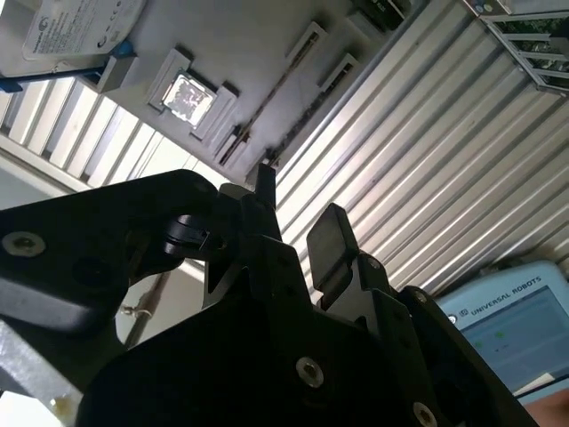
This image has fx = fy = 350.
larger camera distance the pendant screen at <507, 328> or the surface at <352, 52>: pendant screen at <507, 328>
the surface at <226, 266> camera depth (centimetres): 11.0
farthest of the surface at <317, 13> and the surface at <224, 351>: surface at <317, 13>
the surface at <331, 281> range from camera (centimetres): 12.6
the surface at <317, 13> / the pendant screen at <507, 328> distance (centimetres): 39.8
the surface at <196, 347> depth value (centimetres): 6.6
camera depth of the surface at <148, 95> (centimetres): 30.3
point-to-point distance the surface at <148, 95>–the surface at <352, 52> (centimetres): 17.8
